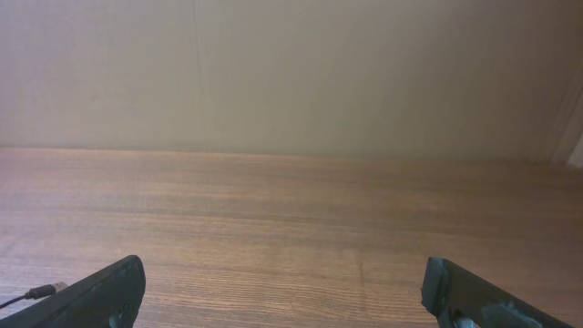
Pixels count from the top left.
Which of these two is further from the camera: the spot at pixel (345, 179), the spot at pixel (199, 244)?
The spot at pixel (345, 179).

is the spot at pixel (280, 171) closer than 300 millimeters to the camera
No.

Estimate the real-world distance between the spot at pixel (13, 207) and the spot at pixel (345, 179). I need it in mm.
544 millimeters.

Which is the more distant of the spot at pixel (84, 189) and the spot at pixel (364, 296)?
The spot at pixel (84, 189).

